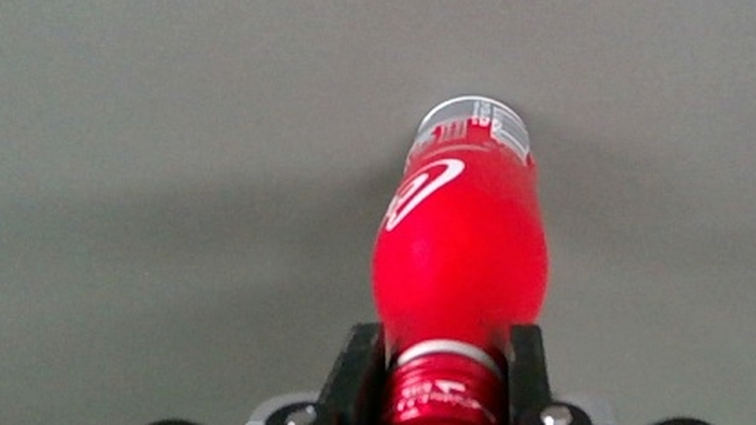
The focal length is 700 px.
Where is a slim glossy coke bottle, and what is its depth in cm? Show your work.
Position in the image: (462, 257)
Edge pixels: (377, 308), (538, 308)
Apparent size = 538 - 377 = 161 px
True size ≈ 3.8 cm
Depth = focal length · true size / apparent size = 700 · 3.8 / 161 = 16.5 cm
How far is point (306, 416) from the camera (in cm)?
10.9
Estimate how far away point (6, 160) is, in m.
0.298
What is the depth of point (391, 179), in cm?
30.7
